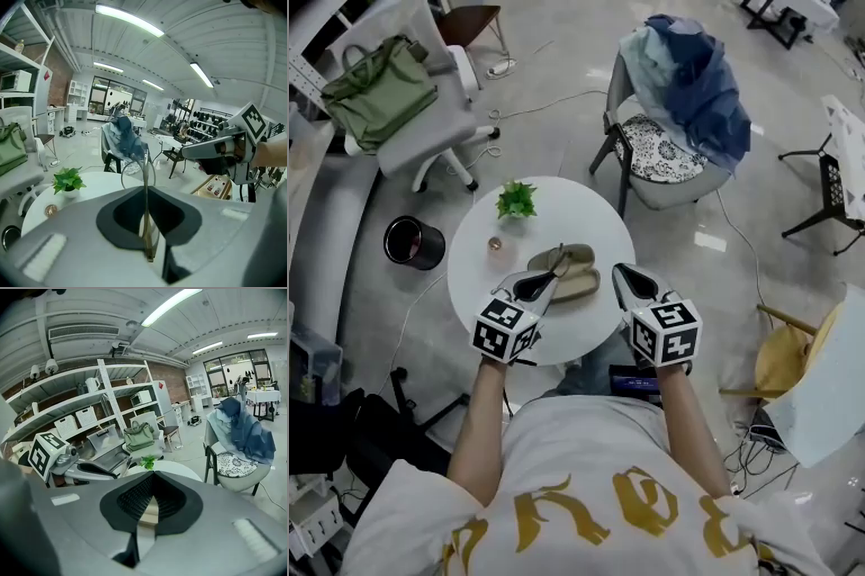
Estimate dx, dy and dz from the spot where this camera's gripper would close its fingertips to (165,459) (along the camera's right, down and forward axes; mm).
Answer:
(370, 430, 1303)

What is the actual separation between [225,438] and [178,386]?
12.219 feet

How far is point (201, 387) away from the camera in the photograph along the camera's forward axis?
3308mm

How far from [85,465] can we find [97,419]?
1779 mm

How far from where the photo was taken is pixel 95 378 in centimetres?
116.4

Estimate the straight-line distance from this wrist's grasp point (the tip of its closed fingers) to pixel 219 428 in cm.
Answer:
75.5

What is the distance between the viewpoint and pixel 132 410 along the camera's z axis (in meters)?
1.468

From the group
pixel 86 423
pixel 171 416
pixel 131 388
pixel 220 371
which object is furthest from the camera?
pixel 220 371

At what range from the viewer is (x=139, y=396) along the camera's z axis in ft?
5.288

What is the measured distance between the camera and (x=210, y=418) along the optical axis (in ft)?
1.838

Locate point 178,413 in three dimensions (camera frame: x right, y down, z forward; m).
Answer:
(1.066, -0.580, 2.415)

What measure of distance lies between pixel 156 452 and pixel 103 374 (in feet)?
4.671

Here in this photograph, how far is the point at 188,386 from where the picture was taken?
378.8 cm

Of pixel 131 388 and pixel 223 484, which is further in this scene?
pixel 131 388

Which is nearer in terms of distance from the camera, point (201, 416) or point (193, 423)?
point (193, 423)

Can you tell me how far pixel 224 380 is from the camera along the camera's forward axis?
2.574 meters

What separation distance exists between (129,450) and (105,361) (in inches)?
87.78

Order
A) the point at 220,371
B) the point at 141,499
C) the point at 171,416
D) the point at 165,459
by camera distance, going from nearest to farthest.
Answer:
the point at 141,499, the point at 165,459, the point at 171,416, the point at 220,371

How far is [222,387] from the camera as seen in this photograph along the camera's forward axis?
2.825 meters

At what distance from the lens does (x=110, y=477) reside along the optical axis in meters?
0.164

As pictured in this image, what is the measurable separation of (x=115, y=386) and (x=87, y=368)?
0.892 meters

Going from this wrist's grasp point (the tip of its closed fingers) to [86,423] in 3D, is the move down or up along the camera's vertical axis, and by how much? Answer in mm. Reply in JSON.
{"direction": "up", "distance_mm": 172}

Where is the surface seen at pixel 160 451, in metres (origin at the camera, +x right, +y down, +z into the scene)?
(0.209, 0.242, 1.023)

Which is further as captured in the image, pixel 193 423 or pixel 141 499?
pixel 193 423

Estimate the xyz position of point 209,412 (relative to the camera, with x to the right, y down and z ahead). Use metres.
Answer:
(2.730, -0.860, 2.852)

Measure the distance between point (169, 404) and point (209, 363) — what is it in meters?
3.779

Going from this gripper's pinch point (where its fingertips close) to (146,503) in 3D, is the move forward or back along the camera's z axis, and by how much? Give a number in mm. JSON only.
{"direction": "back", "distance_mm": 26}
